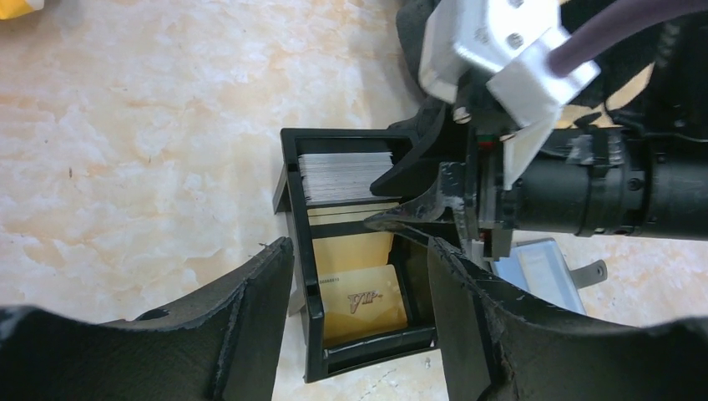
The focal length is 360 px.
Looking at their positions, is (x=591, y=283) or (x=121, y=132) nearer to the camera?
(x=121, y=132)

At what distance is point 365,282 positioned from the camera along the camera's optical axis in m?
0.33

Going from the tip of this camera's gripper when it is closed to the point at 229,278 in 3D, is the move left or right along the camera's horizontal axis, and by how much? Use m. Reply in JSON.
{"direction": "left", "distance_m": 0.036}

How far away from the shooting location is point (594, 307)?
405mm

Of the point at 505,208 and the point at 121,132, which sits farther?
the point at 121,132

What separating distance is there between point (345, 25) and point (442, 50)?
1.246 feet

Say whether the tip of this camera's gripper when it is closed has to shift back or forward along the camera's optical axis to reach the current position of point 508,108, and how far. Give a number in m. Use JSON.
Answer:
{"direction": "back", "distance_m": 0.022}

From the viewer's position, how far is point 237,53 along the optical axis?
0.38m

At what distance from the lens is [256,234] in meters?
0.31

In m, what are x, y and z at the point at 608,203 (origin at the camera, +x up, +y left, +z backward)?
(-0.001, -0.117, -0.168)

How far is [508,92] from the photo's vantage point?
0.12 metres

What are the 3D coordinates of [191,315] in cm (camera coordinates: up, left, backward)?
(-2.3, 3.3, -7.1)

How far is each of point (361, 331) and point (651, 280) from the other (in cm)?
39.9

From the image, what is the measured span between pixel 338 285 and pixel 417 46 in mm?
249

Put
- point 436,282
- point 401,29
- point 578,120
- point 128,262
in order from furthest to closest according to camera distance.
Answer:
point 578,120
point 401,29
point 128,262
point 436,282

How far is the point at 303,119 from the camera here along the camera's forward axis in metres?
0.38

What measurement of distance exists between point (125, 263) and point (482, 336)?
0.28 metres

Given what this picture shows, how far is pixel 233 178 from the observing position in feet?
1.07

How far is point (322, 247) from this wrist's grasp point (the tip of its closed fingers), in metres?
0.16

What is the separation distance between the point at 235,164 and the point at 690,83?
1.019 ft

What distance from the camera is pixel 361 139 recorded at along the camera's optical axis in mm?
298

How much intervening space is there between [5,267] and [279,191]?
0.19 m

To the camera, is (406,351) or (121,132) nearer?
(406,351)

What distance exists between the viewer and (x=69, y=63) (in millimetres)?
318

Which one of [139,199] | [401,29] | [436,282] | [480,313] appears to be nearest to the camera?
[480,313]

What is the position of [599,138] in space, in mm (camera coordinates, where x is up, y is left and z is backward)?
(30, -114, -170)

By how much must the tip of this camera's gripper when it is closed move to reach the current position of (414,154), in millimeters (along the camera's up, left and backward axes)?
(50, -36, -90)
